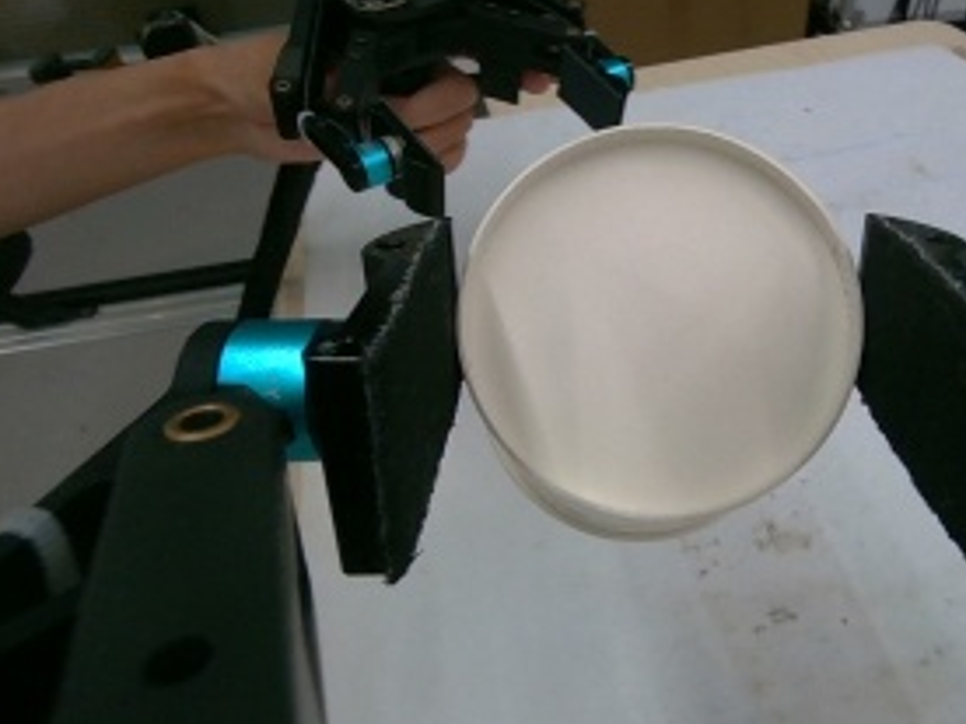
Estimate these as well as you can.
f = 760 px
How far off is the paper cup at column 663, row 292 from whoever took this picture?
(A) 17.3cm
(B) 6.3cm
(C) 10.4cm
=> C
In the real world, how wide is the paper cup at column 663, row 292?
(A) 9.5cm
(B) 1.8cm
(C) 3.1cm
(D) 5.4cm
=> D
